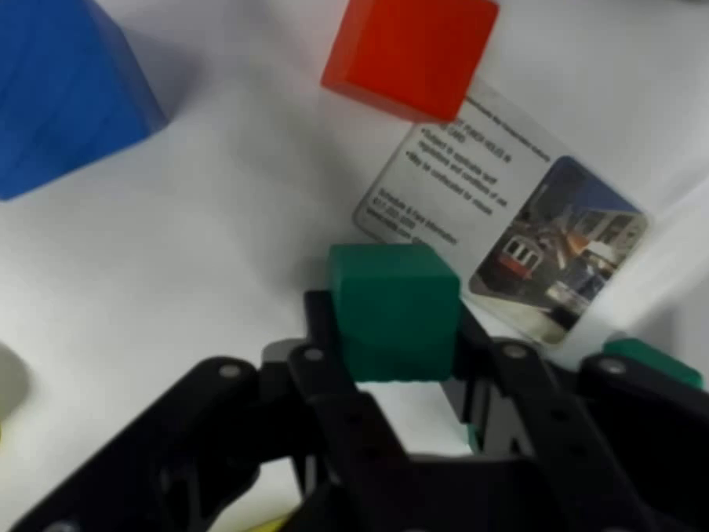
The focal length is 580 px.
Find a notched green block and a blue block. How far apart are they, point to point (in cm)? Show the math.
Notched green block: at (394, 283), depth ≈ 14.0 cm
Blue block: at (25, 63), depth ≈ 9.6 cm
Difference in the image plane ≈ 8.1 cm
Depth difference = 14.0 - 9.6 = 4.4 cm
Straight-line distance = √(difference in the image plane² + depth difference²) = √(8.1² + 4.4²) = 9.2 cm
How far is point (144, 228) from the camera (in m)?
0.164
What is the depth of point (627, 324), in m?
0.191
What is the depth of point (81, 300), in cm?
16.8
